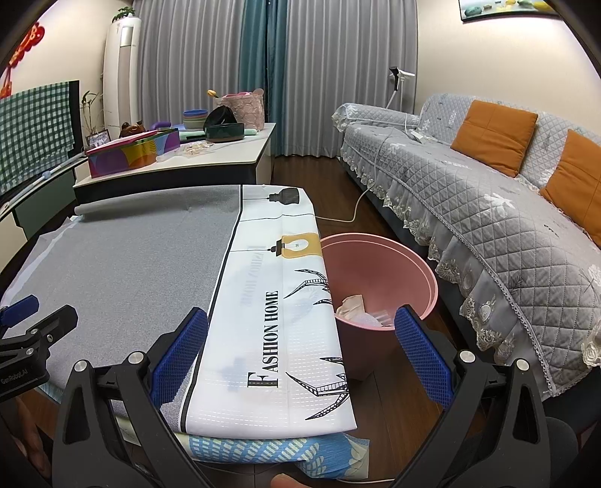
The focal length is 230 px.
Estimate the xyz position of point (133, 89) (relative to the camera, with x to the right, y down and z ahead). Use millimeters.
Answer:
(-1585, -1491, 1357)

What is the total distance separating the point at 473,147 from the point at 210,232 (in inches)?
51.06

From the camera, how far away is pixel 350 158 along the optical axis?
1.50 m

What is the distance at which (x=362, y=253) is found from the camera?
499 mm

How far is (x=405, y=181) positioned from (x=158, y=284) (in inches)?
33.07

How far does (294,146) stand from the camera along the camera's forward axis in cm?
220.8

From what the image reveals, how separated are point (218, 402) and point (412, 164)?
33.97 inches

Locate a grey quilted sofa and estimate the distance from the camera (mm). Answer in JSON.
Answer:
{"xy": [488, 210], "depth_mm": 397}

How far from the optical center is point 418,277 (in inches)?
16.31

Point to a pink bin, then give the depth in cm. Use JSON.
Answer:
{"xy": [379, 262], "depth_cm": 49.4}

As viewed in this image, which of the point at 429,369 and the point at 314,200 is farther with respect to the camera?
the point at 314,200

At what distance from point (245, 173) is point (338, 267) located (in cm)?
29.2

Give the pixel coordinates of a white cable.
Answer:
[355, 213]

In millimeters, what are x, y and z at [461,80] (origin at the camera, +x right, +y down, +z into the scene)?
(1235, -1270, 1083)

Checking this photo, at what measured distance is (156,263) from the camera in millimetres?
323

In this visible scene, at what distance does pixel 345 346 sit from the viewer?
13.04 inches

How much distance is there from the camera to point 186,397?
0.16m

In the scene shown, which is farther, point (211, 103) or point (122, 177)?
point (211, 103)

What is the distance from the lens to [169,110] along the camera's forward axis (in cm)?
180.9

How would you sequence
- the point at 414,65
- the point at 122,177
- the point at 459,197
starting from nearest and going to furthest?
1. the point at 122,177
2. the point at 459,197
3. the point at 414,65
